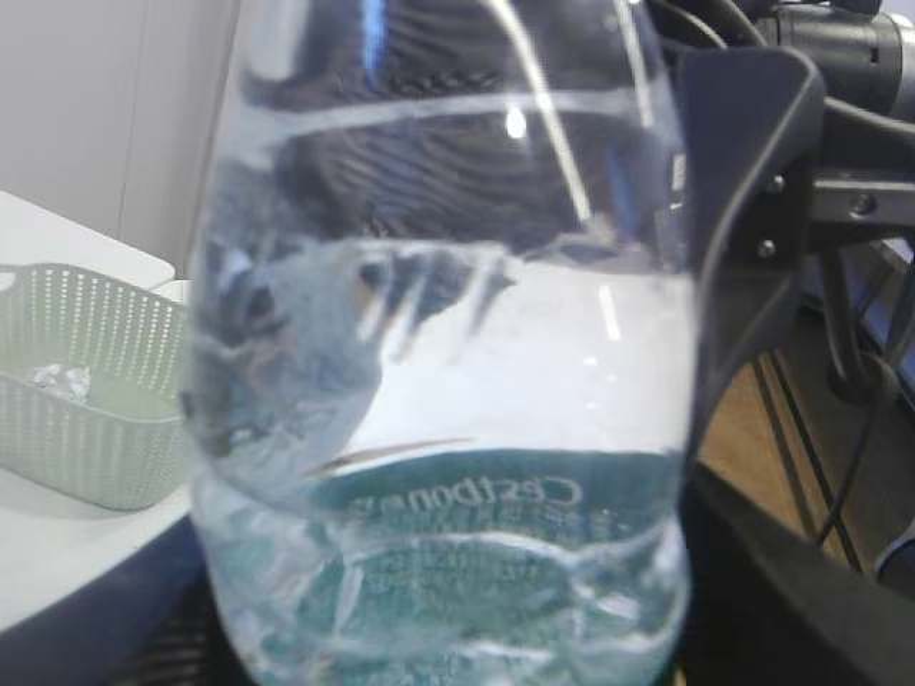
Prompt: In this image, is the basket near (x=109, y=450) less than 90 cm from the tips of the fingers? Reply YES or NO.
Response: YES.

